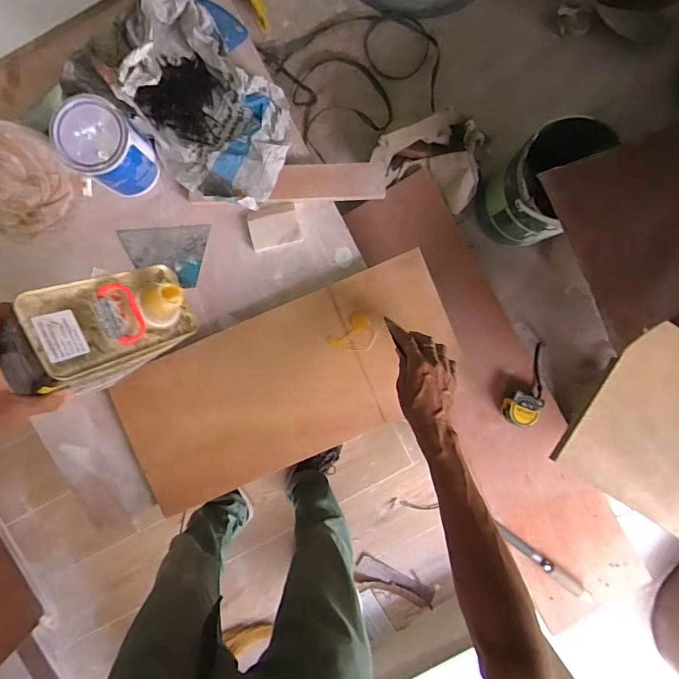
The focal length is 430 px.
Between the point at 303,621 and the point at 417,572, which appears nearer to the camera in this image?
the point at 303,621

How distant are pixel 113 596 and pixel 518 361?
1341mm

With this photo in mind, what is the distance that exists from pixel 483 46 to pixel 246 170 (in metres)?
0.638

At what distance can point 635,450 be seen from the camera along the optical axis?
0.666 m

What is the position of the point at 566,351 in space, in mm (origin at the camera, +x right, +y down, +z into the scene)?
(542, 28, 1045)

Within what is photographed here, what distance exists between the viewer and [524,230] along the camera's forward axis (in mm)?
803

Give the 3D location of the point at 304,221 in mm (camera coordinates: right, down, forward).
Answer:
(-58, -192, 710)

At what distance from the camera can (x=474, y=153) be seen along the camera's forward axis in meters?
0.792

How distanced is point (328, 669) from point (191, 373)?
1.522 feet

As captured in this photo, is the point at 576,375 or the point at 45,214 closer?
the point at 45,214

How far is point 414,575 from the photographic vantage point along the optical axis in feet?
4.760

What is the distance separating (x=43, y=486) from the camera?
4.285ft

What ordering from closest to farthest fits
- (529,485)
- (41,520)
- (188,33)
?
(188,33)
(529,485)
(41,520)

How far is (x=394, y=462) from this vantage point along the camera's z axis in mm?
1322

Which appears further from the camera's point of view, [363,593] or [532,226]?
[363,593]

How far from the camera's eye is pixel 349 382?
710 mm

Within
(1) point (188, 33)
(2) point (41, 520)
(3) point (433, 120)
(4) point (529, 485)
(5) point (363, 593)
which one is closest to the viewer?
(1) point (188, 33)

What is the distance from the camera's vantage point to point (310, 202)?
70.8 centimetres

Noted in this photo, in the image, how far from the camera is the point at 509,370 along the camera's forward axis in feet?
2.864

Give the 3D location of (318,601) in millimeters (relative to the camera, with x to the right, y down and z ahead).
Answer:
(-34, 425, 702)

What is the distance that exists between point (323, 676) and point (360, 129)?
0.918 m

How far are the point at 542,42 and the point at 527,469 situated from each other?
0.896 m

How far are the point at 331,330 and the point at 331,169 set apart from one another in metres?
0.251
